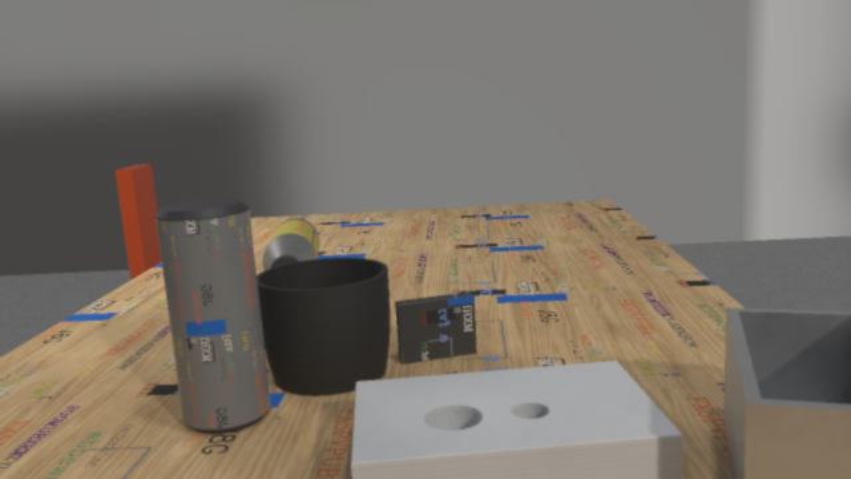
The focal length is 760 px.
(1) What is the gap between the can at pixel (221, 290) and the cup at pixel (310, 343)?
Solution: 0.014 meters
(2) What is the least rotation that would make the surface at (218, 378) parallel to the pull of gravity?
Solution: 0°
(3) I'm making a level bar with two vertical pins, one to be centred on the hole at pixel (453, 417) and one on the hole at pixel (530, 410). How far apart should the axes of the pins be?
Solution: 0.039 meters
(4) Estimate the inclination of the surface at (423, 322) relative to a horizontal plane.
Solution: 90°
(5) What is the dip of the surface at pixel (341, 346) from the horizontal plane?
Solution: 85°
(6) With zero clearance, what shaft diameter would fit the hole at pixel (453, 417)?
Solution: 0.030 meters
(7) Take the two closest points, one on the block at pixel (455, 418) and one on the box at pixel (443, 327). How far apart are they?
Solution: 0.103 meters
